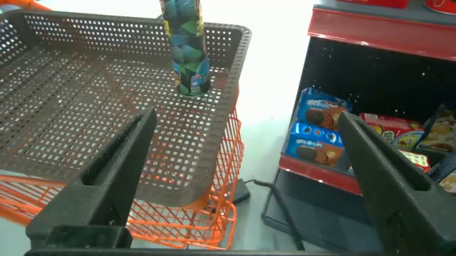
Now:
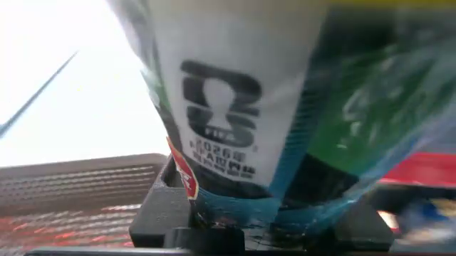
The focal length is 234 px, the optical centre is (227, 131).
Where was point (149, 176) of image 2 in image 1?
[225, 43]
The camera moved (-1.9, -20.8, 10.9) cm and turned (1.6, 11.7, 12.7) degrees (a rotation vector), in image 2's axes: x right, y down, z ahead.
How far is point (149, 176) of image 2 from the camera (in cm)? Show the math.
In image 1: (225, 43)
Lens distortion: small
Corrected for the turn = (225, 43) rotated by (-1.6, -11.7, -12.7) degrees = (158, 56)
Shift in y = 56 - 176 = -120 px
Pixels from centre = 56 - 131 = -75 px
Depth = (focal length × move down - pixels from centre × move ahead) / shift = (234 × (-20.8) - (-75) × 10.9) / (-120) = (-4867.2 - (-817.5)) / (-120) = -4049.7 / (-120) = 33.7 cm
